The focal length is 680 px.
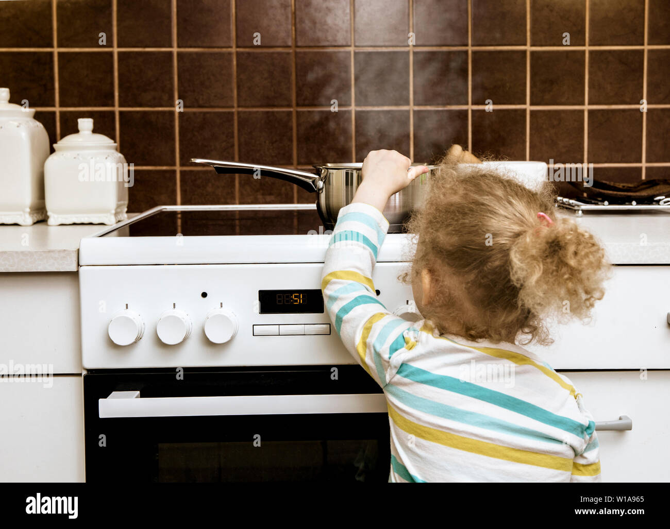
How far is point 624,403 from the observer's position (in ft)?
3.43

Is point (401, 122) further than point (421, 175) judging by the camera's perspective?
Yes

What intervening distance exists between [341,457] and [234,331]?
260mm

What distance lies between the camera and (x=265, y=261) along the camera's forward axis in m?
0.99

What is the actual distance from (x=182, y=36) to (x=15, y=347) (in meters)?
0.91

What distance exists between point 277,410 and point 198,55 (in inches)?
39.0

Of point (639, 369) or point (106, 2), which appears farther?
point (106, 2)

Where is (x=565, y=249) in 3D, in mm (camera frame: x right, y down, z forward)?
(246, -17, 725)

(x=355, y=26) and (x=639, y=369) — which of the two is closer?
(x=639, y=369)

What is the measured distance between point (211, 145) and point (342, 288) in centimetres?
88

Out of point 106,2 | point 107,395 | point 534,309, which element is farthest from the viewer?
point 106,2

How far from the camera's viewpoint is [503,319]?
31.4 inches

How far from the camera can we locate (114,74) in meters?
1.62

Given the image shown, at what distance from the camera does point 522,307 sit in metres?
0.80

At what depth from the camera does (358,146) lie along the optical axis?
5.42 ft

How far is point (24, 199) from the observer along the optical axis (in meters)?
1.29

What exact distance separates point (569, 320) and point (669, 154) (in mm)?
1068

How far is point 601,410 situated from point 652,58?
1006 mm

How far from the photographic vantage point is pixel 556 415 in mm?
817

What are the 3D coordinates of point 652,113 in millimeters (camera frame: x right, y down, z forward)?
(779, -372, 1662)

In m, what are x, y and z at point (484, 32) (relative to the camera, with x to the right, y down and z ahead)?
(0.36, -0.56, 1.62)

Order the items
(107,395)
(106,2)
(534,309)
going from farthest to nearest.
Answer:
(106,2)
(107,395)
(534,309)

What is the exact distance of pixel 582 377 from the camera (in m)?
1.04
